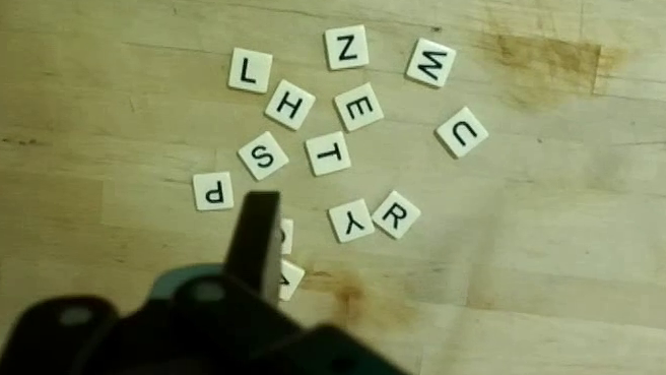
Let me check the distance from the surface at (69, 253) to the letter tiles at pixel (329, 153). Measure in centimetres. Format: JSON Answer: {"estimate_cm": 14.5}
What is the depth value of the letter tiles at pixel (329, 153), in centimetres? Format: JSON Answer: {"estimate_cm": 36.3}
Find the depth of the surface at (57, 138). Measure in centimetres. Format: JSON Answer: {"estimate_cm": 37.0}
Where along the depth axis is the surface at (487, 6), counting from the camera, in centimetres? Format: JSON Answer: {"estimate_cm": 34.2}
Need depth of the surface at (67, 236) from the camera. Measure in centimetres. Format: JSON Answer: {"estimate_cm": 38.5}
For the log: distance between the surface at (145, 67) and the surface at (57, 138), in centimetres? Format: JSON Answer: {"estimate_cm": 5.9}
